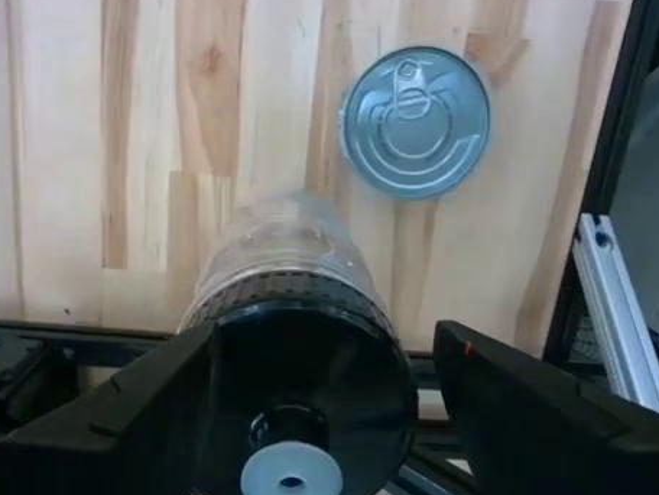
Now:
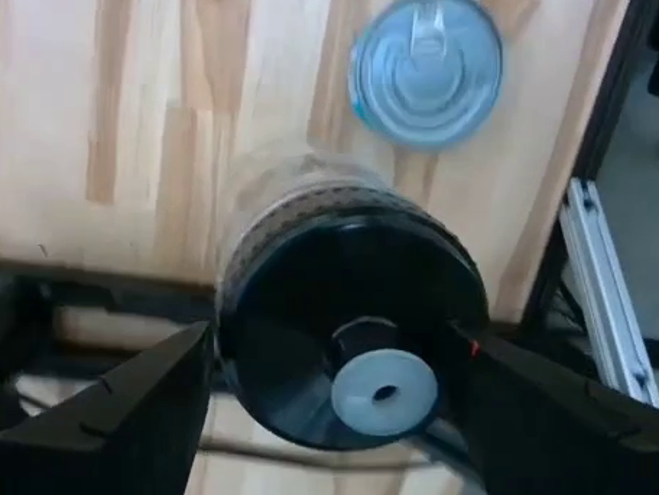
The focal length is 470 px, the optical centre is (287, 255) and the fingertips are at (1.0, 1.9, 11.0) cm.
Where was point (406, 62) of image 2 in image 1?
[391, 117]
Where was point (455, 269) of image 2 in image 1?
[383, 361]
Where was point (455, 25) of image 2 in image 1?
[438, 77]
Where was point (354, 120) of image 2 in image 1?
[348, 173]
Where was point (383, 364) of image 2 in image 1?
[286, 457]
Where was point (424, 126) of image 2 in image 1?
[415, 177]
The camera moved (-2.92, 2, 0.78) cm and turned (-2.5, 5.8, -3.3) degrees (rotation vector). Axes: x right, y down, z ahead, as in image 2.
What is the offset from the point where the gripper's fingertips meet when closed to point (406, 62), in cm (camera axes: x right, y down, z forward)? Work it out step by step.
Same point in image 1: (391, 117)
Lens distortion: small
Without the rotation = (391, 117) rotated by (2.5, -5.8, 3.3) degrees = (351, 102)
Shift in x = 351 − 406 = -55 px
Pixels from centre = 351 − 287 = 64 px
Depth = (focal length × move right − pixels from centre × move ahead) ÷ shift = (470 × (-2.92) − 64 × 0.78) ÷ (-55) = (-1372.4 − 49.92) ÷ (-55) = -1422.32 ÷ (-55) = 25.9 cm
Right of the camera = (x − centre x) × depth ÷ focal length = (406 − 287) × 25.9 ÷ 470 = 6.6 cm
Down from the camera = (y − centre y) × depth ÷ focal length = (62 − 255) × 25.9 ÷ 470 = -10.6 cm
Offset = (right, down, depth) − fingertips = (6.6, -10.6, 25.9) − (1.0, 1.9, 11.0) = (5.6, -12.5, 14.9) cm
If I closed now, would that point be between the fingertips? no
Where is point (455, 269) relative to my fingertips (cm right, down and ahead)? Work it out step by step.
Same point in image 1: (383, 361)
Lens distortion: small
Without the rotation = (383, 361) rotated by (2.5, -5.8, 3.3) degrees = (328, 342)
Shift in x = 328 − 455 = -127 px
Pixels from centre = 328 − 287 = 41 px
Depth = (focal length × move right − pixels from centre × move ahead) ÷ shift = (470 × (-2.92) − 41 × 0.78) ÷ (-127) = (-1372.4 − 31.98) ÷ (-127) = -1404.38 ÷ (-127) = 11.1 cm
Right of the camera = (x − centre x) × depth ÷ focal length = (455 − 287) × 11.1 ÷ 470 = 4.0 cm
Down from the camera = (y − centre y) × depth ÷ focal length = (269 − 255) × 11.1 ÷ 470 = 0.3 cm
Offset = (right, down, depth) − fingertips = (4.0, 0.3, 11.1) − (1.0, 1.9, 11.0) = (3.0, -1.6, 0.1) cm
If I closed now, would that point be between the fingertips? maybe
